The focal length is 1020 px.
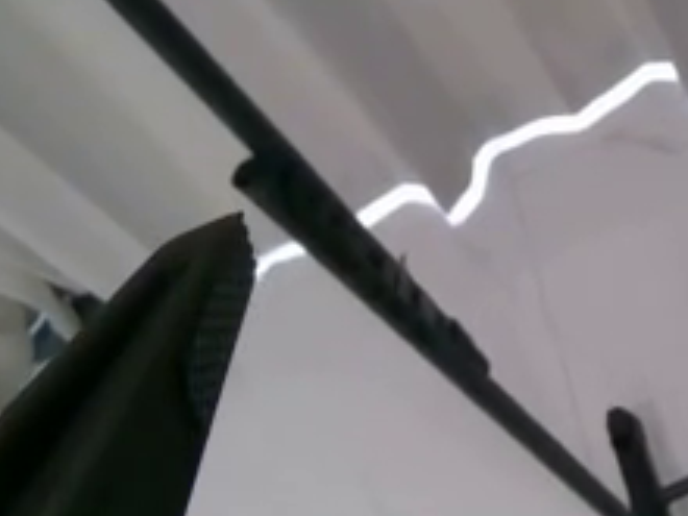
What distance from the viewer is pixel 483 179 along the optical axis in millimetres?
1592

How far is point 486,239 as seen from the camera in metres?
1.528

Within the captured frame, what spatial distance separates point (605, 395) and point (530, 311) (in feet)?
0.617

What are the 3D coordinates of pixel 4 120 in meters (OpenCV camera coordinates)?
(-0.434, -0.180, 1.458)

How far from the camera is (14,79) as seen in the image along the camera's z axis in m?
1.424

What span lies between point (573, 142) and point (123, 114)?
64.6 centimetres

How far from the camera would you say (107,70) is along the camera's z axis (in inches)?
56.53

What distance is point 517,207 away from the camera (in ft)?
5.001

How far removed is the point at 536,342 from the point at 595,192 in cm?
25.1

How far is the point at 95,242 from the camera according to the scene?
64.29 inches

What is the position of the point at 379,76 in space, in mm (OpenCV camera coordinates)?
(56, -258, 1479)

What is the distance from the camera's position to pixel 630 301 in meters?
1.325

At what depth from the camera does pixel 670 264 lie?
1321mm

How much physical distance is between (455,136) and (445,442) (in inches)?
19.03

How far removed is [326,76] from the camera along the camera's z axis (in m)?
1.462

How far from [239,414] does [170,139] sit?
0.417m

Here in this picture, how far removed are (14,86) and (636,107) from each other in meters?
0.859

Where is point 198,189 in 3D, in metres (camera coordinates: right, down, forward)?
(-0.209, -0.103, 1.612)
